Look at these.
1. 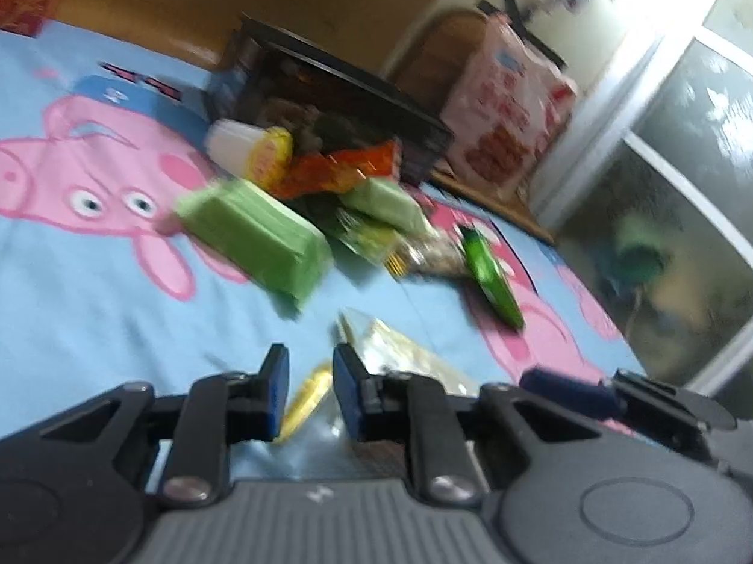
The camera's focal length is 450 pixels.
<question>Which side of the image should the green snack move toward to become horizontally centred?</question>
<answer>right</answer>
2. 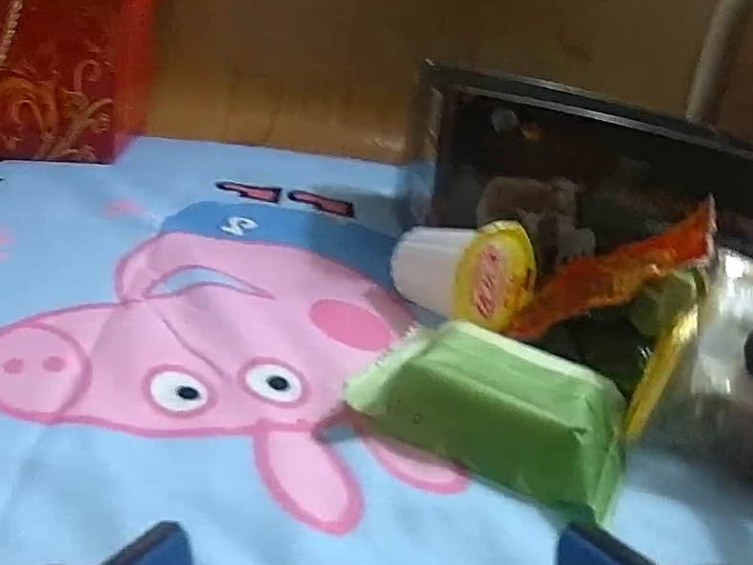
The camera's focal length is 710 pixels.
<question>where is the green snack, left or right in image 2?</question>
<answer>right</answer>
